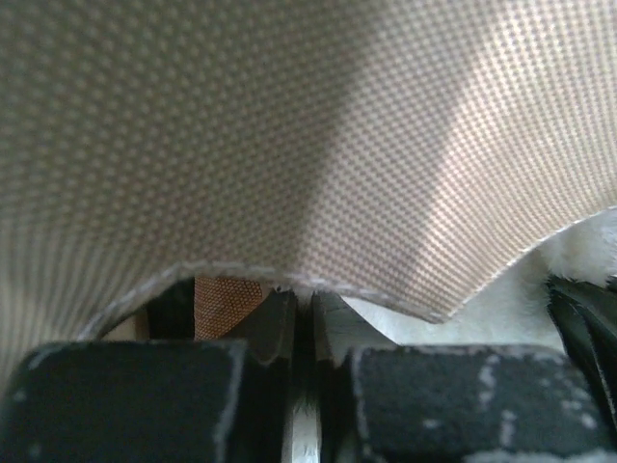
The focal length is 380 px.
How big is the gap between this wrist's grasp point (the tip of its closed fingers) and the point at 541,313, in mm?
105

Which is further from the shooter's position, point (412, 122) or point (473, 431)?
point (412, 122)

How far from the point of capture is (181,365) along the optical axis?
33mm

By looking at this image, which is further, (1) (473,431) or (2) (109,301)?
(2) (109,301)

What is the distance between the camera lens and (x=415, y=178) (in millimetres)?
92

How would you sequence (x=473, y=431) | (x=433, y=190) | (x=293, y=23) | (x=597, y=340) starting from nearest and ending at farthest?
(x=473, y=431), (x=293, y=23), (x=433, y=190), (x=597, y=340)

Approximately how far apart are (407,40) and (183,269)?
6.9 centimetres

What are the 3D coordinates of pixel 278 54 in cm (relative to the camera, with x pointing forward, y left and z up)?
(7.4, 0.6, 3.5)

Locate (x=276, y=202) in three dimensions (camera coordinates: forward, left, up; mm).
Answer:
(85, 8, 6)

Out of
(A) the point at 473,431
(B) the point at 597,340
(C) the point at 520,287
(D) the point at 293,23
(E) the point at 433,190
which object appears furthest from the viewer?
(C) the point at 520,287

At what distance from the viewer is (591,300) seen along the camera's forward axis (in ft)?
0.44

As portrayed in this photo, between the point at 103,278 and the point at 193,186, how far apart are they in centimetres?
2.7

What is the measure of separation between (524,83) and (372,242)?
53mm

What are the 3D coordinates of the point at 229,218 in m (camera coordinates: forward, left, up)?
(0.084, 0.018, 0.003)

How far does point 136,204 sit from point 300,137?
3.6 centimetres

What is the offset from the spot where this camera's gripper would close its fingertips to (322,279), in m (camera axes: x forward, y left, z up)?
(-0.056, -0.005, 0.006)

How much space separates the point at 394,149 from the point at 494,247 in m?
0.05

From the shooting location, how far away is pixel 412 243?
99 millimetres

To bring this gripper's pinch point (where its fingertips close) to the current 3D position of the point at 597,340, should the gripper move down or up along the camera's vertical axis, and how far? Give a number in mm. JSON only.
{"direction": "down", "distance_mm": 22}

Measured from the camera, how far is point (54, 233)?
7.0 centimetres

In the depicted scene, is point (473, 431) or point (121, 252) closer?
point (473, 431)

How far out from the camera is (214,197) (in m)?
0.08

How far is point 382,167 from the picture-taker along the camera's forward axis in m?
0.09

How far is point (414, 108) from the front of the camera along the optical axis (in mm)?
85

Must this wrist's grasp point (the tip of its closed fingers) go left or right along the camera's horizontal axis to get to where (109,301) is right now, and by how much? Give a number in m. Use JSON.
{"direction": "left", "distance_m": 0.042}

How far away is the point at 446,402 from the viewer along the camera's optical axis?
0.03 metres
